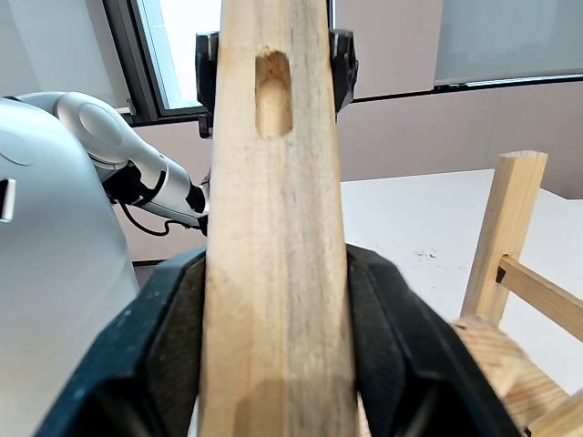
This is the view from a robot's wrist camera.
**If you stretched a string from pixel (486, 309) straight to pixel (526, 207), how long would it be?**
Around 10.0 centimetres.

**Estimate the distance between the camera and pixel (125, 135).**
Around 30.9 centimetres.

**What distance separates pixel (205, 397) from the camera?**
Around 6.9 centimetres.

**What's the camera's distance to pixel (250, 180)?**
Around 8.7 centimetres.

**Which has the lower depth value, pixel (28, 128) or pixel (372, 417)?**
Pixel (372, 417).

**What distance is pixel (526, 207) from the camera at?**
Around 23.3 centimetres.

**distance camera pixel (486, 309)**
Around 26.3 centimetres.

**Report the point-to-point distance between pixel (125, 135) and pixel (250, 180).**
Around 29.3 centimetres.

